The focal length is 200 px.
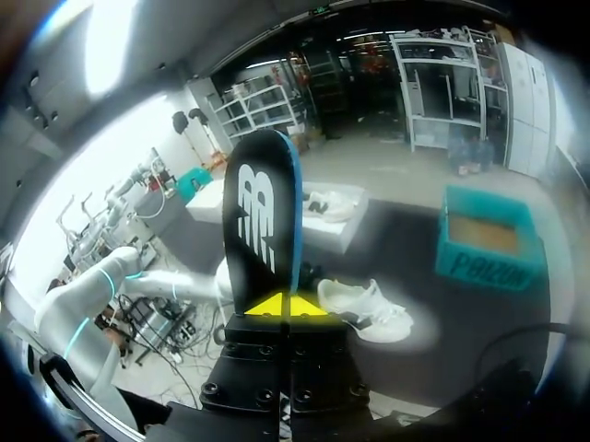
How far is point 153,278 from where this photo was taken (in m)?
0.50

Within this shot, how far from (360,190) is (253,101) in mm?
4011

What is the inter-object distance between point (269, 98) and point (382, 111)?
2.49 meters

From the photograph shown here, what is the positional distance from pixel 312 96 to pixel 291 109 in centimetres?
51.3

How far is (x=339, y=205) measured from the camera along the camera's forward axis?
2.585 ft

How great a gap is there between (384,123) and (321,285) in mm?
4136

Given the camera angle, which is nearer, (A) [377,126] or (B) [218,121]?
(A) [377,126]

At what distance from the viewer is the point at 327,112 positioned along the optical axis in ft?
14.11

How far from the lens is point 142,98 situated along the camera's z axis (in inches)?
106.91

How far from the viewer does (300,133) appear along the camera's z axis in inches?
129.10

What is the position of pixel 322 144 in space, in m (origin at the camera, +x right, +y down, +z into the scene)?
(0.646, -1.513, 3.528)

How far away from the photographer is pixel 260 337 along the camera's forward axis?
7.4cm

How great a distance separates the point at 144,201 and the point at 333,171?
3330 mm

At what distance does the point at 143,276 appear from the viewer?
1.606ft

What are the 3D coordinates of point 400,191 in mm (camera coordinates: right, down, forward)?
(1250, -337, 1906)

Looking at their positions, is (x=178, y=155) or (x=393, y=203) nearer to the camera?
(x=393, y=203)

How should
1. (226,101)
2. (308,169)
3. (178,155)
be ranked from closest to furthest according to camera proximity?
(308,169) → (178,155) → (226,101)

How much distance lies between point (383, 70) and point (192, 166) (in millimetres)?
4646

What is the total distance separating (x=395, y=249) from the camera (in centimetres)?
61.1

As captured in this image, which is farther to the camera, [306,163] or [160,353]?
[306,163]

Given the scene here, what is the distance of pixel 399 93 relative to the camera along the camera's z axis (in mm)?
2484

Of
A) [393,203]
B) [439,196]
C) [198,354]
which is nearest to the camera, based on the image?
[393,203]

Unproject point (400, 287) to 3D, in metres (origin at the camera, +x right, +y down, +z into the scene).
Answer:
(0.343, 0.202, 0.503)
